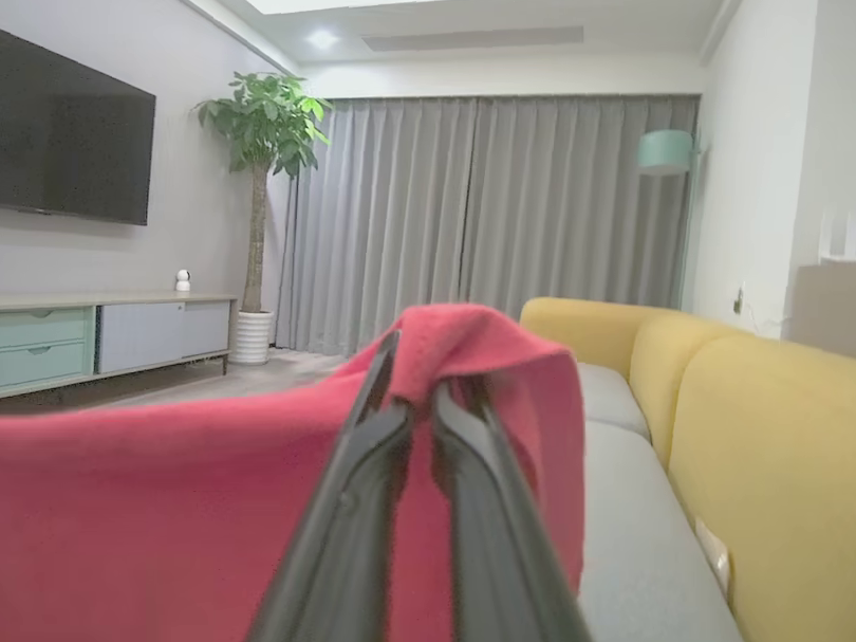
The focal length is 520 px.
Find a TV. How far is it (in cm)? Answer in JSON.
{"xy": [10, 113], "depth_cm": 208.6}
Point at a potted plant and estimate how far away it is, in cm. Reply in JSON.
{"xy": [263, 124], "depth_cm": 331.7}
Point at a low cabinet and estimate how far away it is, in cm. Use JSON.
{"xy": [48, 336], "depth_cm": 210.9}
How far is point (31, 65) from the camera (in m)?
2.14
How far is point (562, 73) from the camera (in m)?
3.62
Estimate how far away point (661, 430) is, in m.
1.59
